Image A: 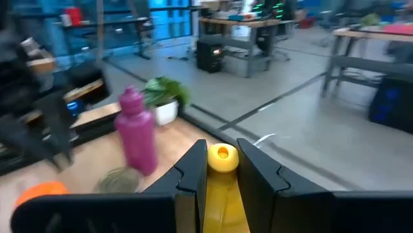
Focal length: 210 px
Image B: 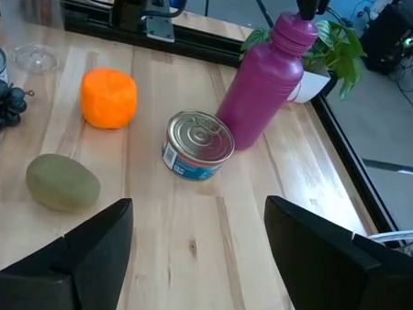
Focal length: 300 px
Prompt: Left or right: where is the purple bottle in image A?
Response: left

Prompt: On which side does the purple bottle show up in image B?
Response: right

